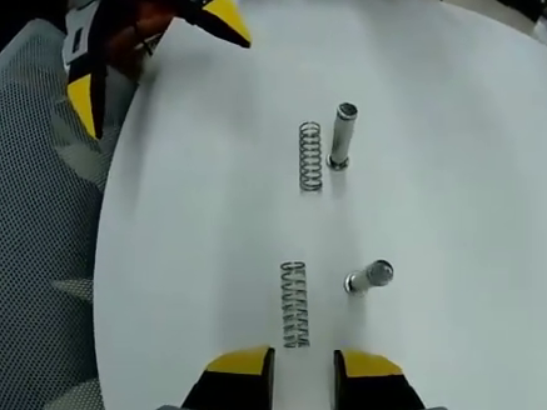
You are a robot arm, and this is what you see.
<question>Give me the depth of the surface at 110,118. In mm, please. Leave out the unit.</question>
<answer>241</answer>
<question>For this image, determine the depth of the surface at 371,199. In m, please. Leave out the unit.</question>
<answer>0.173</answer>
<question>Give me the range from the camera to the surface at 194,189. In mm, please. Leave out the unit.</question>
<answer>192</answer>
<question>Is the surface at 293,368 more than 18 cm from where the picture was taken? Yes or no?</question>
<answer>No</answer>
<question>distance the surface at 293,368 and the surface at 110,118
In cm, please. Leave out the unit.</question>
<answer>29.3</answer>
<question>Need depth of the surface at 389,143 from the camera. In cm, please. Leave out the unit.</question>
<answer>18.9</answer>
